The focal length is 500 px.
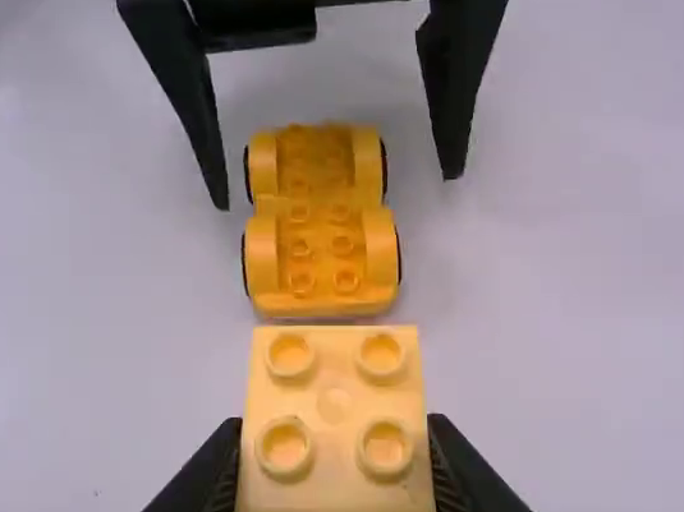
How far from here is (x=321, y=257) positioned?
7.47 inches

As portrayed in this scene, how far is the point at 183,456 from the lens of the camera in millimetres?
171

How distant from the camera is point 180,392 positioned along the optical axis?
0.183 meters

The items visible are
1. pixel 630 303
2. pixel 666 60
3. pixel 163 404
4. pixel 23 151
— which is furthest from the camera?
pixel 666 60

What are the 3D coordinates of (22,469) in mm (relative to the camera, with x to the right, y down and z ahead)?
(-109, 73, 168)

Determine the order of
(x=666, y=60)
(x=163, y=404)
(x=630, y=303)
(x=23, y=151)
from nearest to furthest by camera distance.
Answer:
(x=163, y=404), (x=630, y=303), (x=23, y=151), (x=666, y=60)

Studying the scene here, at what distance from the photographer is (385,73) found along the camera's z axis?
0.290m

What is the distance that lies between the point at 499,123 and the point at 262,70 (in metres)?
0.137

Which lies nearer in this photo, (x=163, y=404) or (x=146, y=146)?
(x=163, y=404)

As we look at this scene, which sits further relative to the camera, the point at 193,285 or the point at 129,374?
the point at 193,285

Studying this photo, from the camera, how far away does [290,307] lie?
0.180 metres

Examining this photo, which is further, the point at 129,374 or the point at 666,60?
the point at 666,60

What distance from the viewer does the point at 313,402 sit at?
0.288 ft

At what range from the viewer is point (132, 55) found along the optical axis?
302 millimetres

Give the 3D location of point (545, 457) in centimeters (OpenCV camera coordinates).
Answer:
(6.9, 6.9, 17.0)

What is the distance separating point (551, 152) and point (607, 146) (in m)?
0.030

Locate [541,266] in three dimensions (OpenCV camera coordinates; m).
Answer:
(0.085, 0.004, 0.215)

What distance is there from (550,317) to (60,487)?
189mm

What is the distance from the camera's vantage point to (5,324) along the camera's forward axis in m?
0.199

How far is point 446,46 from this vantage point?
20.2 centimetres

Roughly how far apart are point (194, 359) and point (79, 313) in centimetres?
5.5

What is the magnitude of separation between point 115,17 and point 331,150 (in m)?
0.211

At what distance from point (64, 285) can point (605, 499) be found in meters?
0.220
